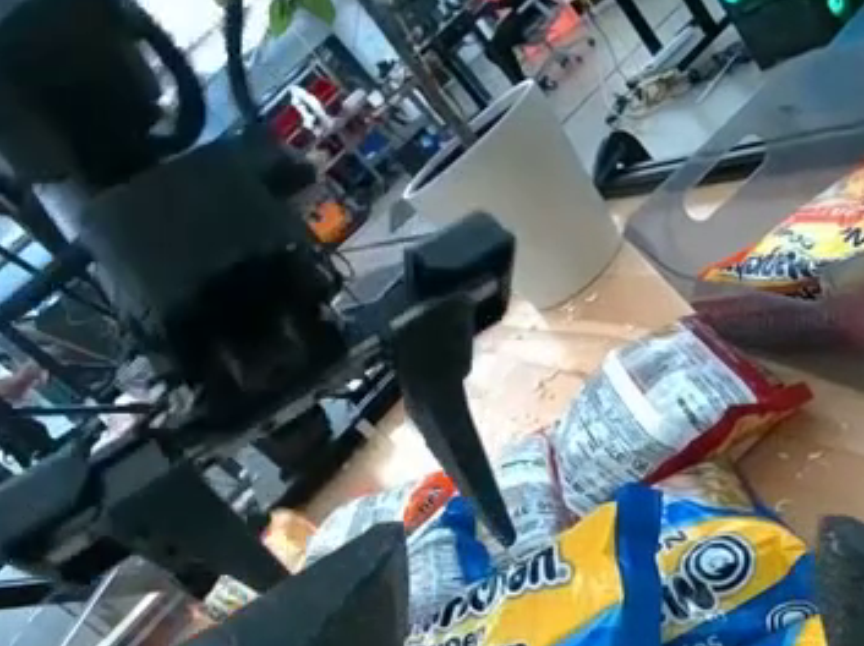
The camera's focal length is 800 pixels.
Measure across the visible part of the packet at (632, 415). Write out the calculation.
True size ≈ 10.7 cm
Edges: (553, 446), (759, 368)
Size in the image = √((759 - 553)² + (446 - 368)²) = 220 px
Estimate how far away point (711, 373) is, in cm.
35.9
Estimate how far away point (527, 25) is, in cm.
474.1
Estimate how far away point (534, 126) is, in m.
0.571
